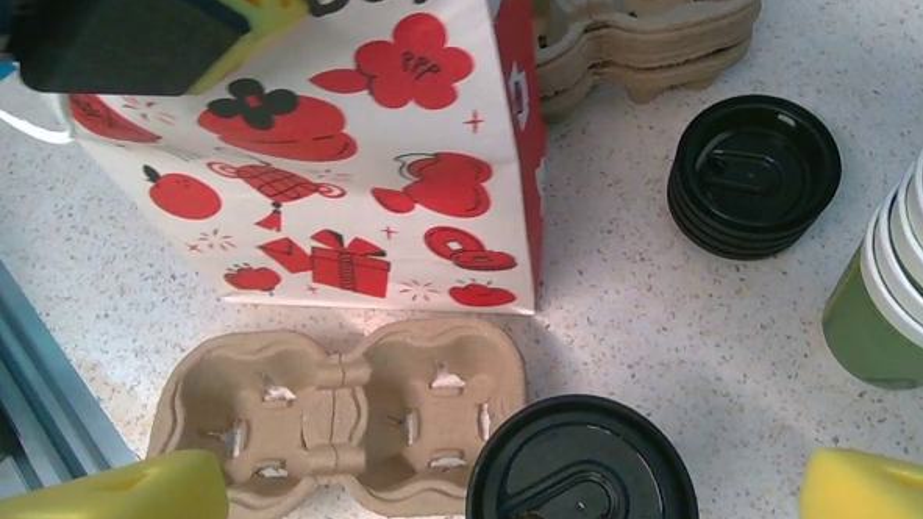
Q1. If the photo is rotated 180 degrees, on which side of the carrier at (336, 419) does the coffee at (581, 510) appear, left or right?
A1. left

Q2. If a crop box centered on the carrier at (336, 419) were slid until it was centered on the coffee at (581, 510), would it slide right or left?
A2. right

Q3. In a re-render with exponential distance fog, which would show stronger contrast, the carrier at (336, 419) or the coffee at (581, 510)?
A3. the coffee

